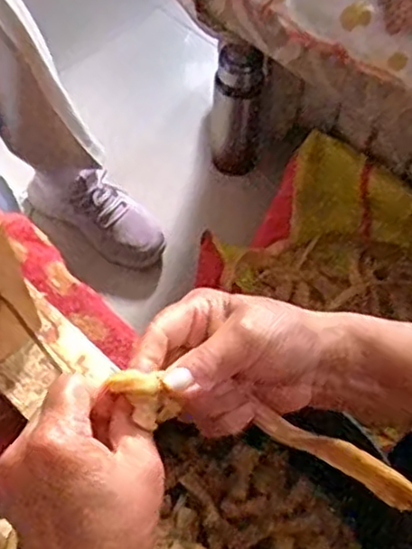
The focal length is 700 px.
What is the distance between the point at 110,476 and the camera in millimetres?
322

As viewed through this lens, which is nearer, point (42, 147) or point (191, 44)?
point (42, 147)

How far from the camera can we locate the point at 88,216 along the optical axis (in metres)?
1.029

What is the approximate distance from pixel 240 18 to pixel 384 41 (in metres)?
0.233

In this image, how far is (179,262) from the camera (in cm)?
106.7

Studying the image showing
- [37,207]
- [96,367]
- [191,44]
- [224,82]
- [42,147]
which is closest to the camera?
[96,367]

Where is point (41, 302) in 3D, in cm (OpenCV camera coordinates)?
(-12.6, 2.1, 53.2)

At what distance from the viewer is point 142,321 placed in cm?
108.1

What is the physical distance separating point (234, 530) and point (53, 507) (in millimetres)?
362

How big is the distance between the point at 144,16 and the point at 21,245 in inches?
42.96

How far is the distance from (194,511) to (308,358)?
0.317m

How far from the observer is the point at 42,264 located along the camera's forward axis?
57.1 cm

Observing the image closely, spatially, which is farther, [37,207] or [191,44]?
[191,44]

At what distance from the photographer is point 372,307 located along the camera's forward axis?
3.280 feet

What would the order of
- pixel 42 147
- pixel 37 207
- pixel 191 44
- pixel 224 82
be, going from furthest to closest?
pixel 191 44 → pixel 37 207 → pixel 224 82 → pixel 42 147

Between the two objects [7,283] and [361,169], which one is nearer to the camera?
[7,283]

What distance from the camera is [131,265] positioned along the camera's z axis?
3.481 feet

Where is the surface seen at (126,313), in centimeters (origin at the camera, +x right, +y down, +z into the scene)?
(-12.3, 6.1, 107.5)

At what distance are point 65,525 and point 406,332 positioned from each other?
0.722ft

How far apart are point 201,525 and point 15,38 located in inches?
21.64

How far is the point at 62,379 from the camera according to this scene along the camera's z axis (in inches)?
13.74

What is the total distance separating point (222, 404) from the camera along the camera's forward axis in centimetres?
37.5

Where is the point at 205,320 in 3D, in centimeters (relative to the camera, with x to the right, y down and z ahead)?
(0.0, 2.5, 38.6)
